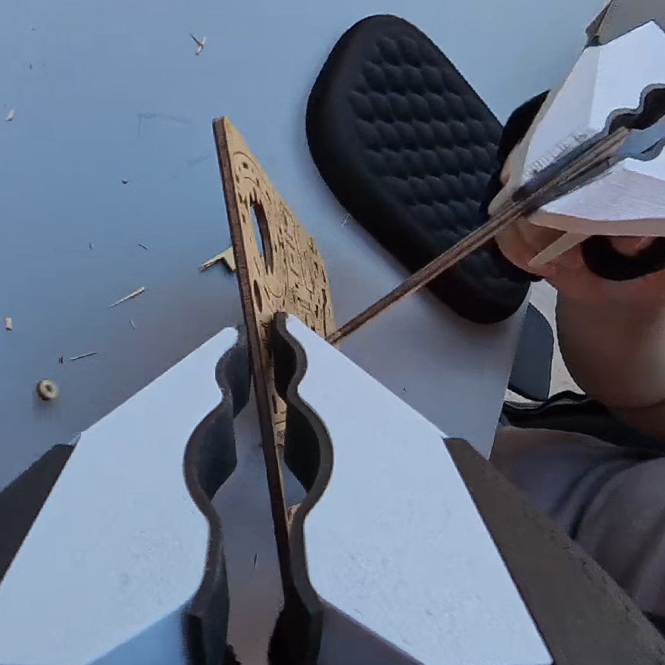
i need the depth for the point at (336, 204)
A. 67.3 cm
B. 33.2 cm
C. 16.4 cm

B

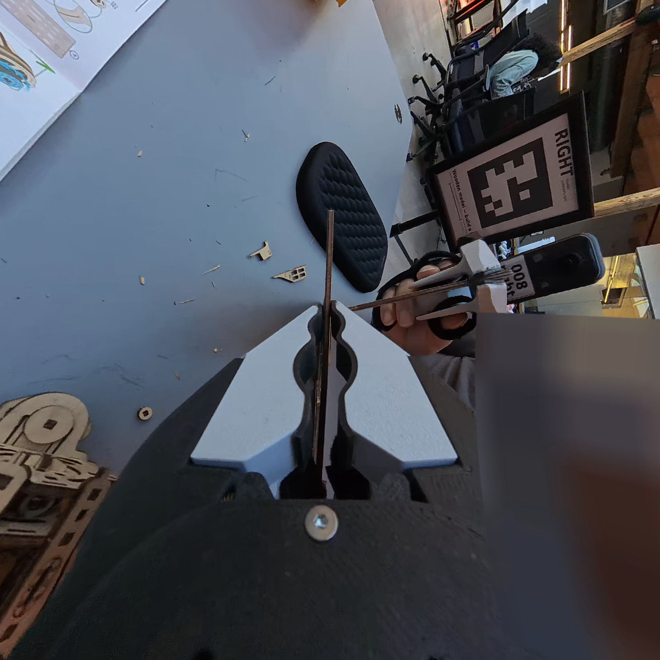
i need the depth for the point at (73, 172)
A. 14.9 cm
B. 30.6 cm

A

